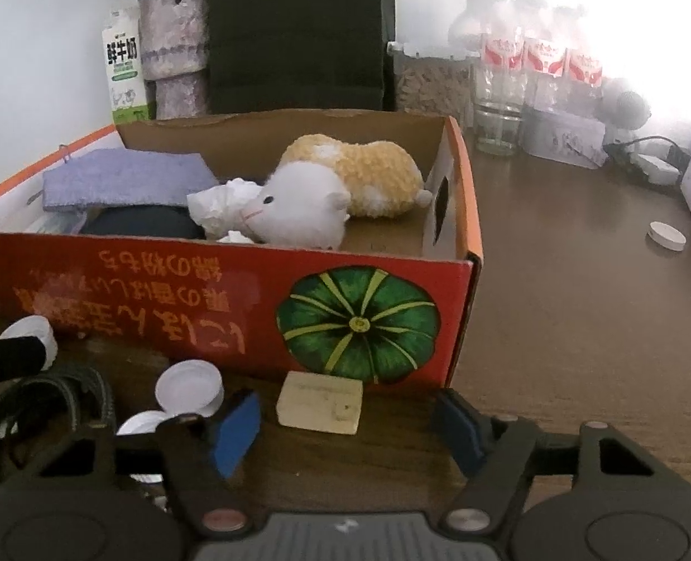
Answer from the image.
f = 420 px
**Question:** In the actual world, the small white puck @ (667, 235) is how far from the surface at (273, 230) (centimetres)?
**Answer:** 34.0 centimetres

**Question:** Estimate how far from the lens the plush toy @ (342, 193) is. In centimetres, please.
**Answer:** 23.6 centimetres

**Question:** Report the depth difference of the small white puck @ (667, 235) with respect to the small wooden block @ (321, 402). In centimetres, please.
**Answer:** 13.5 centimetres

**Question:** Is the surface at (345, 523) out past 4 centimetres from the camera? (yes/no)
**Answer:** yes

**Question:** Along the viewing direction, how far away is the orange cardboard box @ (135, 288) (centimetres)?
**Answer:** 16.2 centimetres

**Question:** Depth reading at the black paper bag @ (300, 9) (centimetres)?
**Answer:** 46.5 centimetres

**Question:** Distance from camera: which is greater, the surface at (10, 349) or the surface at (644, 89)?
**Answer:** the surface at (644, 89)

